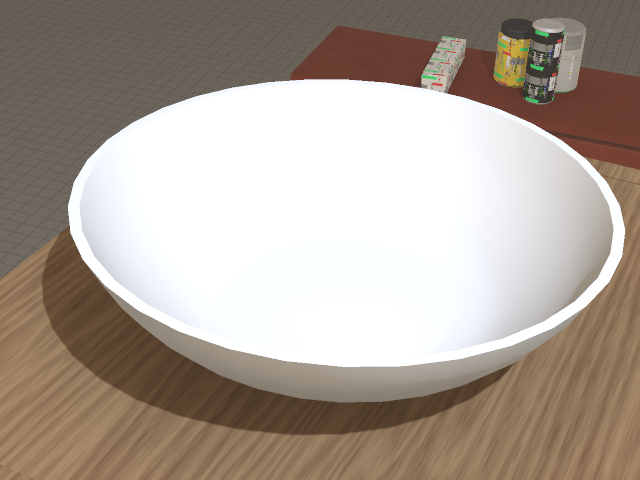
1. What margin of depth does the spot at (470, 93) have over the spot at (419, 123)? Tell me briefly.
Roughly 1535 mm farther from the camera.
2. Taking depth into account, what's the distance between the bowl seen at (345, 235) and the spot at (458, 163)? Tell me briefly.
Roughly 43 mm in a straight line.
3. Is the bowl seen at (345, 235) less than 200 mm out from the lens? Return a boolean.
False
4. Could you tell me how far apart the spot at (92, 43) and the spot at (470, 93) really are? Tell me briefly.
Looks like 1824 mm.
